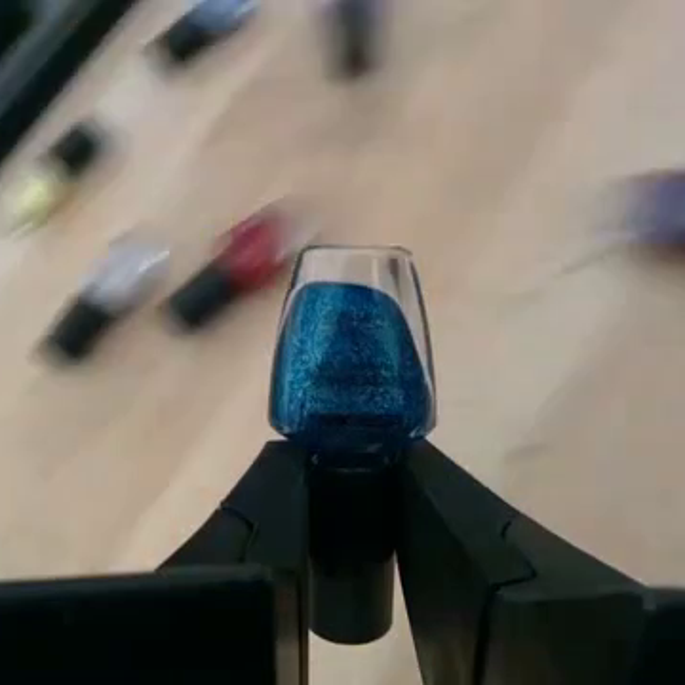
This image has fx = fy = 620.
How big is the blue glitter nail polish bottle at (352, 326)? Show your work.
True size ~ 3.4 cm
Opposite edges: (352, 248), (352, 457)
Apparent size = 457 - 248 = 209 px
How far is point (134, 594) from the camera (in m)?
0.035
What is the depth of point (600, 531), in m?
0.161
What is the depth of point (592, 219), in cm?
19.6
